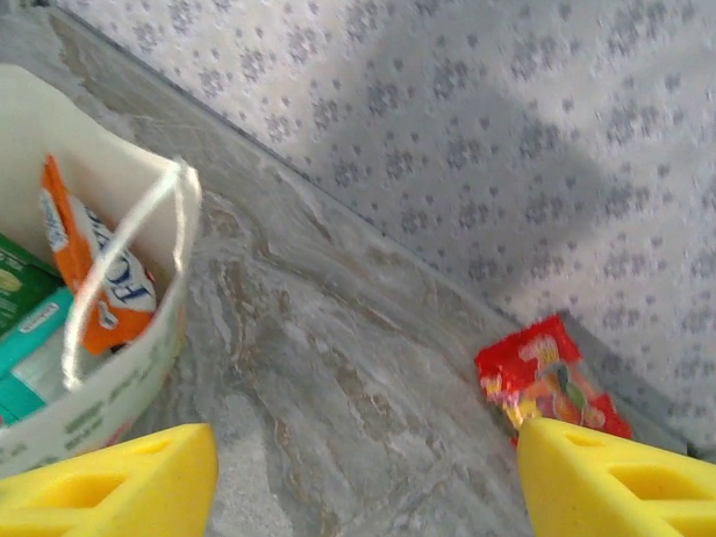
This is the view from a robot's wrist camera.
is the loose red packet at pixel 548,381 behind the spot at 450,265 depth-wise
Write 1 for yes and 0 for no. 0
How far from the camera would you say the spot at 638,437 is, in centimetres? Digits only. 61.1
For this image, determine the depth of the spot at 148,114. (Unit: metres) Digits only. 0.615
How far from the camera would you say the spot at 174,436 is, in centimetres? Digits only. 8.3
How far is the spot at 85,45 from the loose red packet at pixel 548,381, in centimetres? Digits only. 76.4
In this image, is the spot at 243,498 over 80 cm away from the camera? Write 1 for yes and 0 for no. 0
